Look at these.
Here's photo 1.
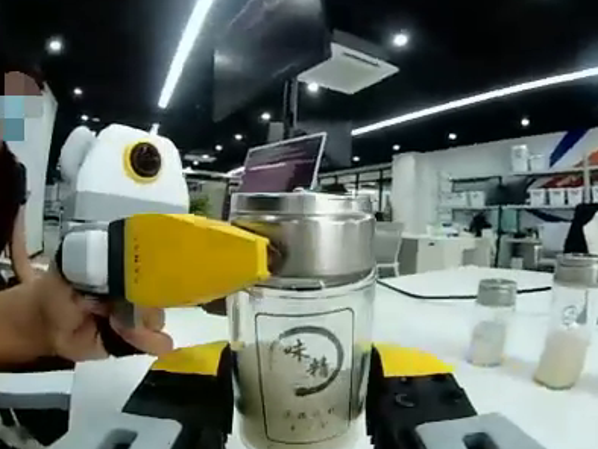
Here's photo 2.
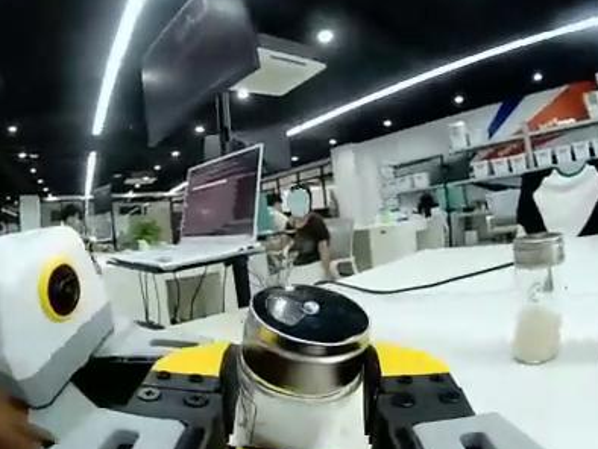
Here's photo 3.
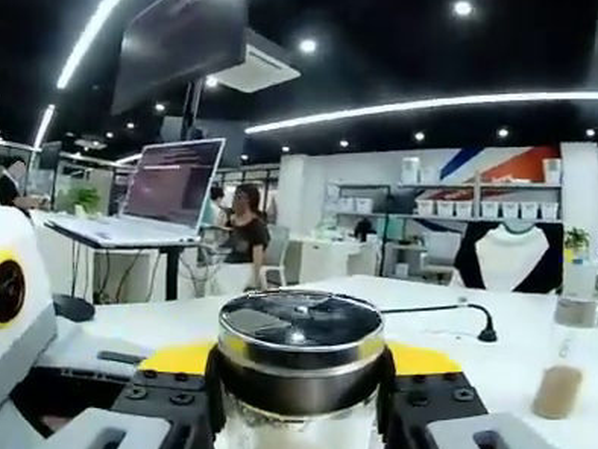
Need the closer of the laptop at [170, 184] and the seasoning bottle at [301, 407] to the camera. The seasoning bottle is closer.
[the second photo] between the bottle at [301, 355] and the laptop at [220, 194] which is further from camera I think the laptop.
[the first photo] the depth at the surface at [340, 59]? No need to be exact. The surface at [340, 59] sits about 289 cm away.
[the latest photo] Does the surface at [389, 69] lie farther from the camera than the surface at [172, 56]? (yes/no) yes
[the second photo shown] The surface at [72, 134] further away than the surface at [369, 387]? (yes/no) yes
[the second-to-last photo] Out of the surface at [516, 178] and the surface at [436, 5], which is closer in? The surface at [436, 5].
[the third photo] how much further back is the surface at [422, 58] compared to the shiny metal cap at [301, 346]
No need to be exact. That's about 300 cm.
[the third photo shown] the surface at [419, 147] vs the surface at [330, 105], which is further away The surface at [419, 147] is deeper.
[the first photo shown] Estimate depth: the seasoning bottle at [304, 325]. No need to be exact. Close to 8 cm.
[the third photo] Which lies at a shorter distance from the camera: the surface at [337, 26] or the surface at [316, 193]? The surface at [337, 26], it seems.
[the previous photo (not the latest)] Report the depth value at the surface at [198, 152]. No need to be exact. Its depth is about 512 cm.
